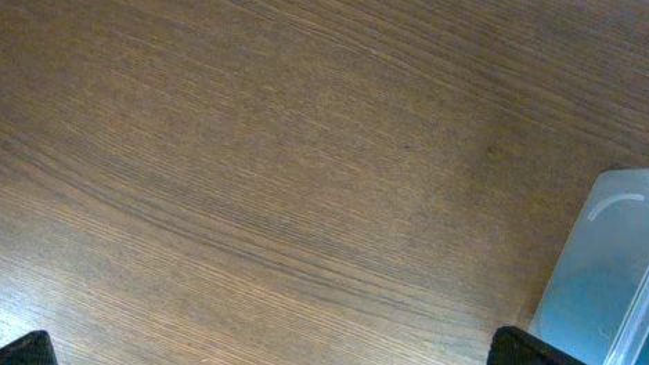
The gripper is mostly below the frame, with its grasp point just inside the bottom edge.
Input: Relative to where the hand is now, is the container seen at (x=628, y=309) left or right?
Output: Right.
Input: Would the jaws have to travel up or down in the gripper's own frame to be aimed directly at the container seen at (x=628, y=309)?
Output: Down.
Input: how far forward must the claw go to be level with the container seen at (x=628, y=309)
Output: 0.094 metres.
